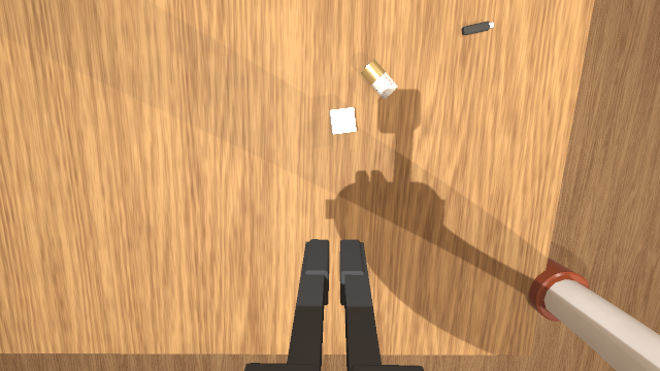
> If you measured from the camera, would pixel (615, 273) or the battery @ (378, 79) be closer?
I'd say the battery @ (378, 79).
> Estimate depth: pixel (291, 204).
Roughly 46.5 cm.
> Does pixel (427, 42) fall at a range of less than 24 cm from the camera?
Nope.
